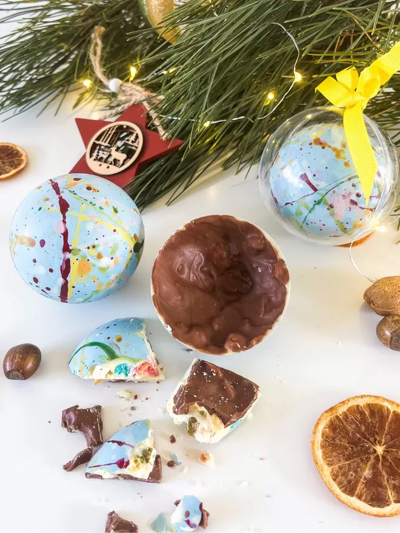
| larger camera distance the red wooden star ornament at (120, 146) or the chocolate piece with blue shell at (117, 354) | red wooden star ornament |
